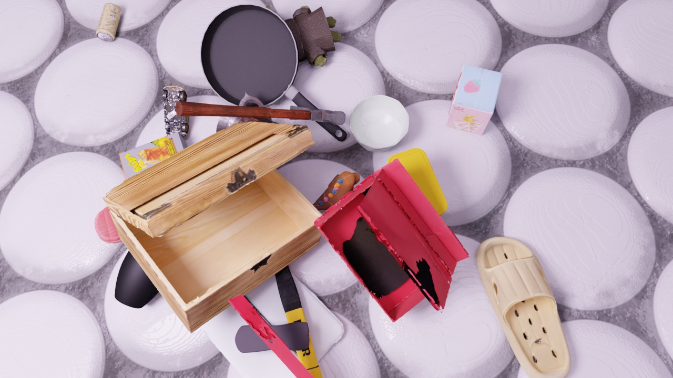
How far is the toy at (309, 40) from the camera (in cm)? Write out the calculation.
Edge pixels: (319, 7), (319, 66)
True span ≈ 12.6 cm
Span in the image = 66 - 7 = 59 px
Focal length ≈ 480 px
Distance = focal length · true span / span in the image = 480 · 12.6 / 59 = 102.5 cm
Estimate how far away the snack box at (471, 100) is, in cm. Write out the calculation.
Edge pixels: (482, 68), (466, 131)
True span ≈ 12.9 cm
Span in the image = √((482 - 466)² + (131 - 68)²) = 65 px
Distance = focal length · true span / span in the image = 480 · 12.9 / 65 = 95.3 cm
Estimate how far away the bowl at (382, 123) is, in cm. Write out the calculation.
Edge pixels: (349, 123), (409, 123)
True span ≈ 11.9 cm
Span in the image = 409 - 349 = 60 px
Distance = focal length · true span / span in the image = 480 · 11.9 / 60 = 95.2 cm
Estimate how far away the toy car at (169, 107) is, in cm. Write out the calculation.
Edge pixels: (178, 86), (182, 137)
True span ≈ 10.6 cm
Span in the image = √((182 - 178)² + (137 - 86)²) = 51 px
Distance = focal length · true span / span in the image = 480 · 10.6 / 51 = 99.8 cm
